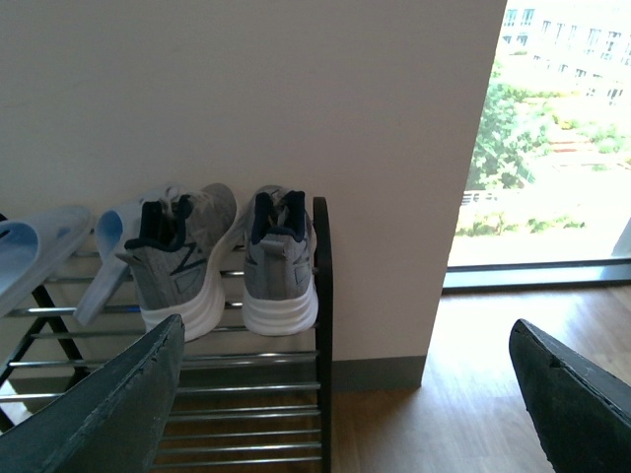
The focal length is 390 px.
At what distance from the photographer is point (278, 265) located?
360mm

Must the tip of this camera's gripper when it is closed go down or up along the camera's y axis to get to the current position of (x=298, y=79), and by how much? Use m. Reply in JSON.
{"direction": "up", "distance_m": 0.233}

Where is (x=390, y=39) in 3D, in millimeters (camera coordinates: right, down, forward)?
(94, -252, 488)

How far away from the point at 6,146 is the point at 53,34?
17.4cm

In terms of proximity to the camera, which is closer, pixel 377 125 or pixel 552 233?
pixel 377 125

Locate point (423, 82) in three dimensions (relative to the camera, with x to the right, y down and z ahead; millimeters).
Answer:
(143, -211, 519)

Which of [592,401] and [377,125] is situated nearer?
[592,401]

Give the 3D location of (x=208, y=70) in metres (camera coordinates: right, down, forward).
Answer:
(-0.136, -0.217, 0.494)

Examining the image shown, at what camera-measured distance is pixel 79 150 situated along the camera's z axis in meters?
0.541

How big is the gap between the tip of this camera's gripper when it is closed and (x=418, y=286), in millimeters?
642

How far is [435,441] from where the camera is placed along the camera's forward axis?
83.2 centimetres

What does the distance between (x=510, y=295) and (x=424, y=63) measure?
963 mm

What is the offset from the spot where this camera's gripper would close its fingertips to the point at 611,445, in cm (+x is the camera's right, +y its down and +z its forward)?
(4.5, 1.4, -3.1)

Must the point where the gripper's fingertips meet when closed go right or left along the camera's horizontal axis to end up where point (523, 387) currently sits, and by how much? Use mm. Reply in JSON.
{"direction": "right", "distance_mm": 42}

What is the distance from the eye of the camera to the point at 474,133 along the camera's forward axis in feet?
1.847

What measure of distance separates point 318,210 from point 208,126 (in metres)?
0.191

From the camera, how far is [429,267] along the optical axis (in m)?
0.693

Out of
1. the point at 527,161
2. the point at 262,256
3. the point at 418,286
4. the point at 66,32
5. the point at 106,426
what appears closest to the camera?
the point at 106,426

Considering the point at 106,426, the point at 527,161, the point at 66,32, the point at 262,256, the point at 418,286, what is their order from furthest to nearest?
1. the point at 527,161
2. the point at 418,286
3. the point at 66,32
4. the point at 262,256
5. the point at 106,426

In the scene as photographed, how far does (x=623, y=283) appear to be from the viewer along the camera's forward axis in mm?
1295

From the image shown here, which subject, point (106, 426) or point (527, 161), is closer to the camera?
point (106, 426)

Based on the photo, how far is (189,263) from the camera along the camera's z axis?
0.408 meters

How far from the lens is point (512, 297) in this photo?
48.45 inches

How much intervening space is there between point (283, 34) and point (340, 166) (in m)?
0.189

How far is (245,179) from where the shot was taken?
57.8 cm

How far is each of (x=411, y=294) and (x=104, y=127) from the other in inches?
22.12

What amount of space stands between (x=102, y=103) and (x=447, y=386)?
2.999 ft
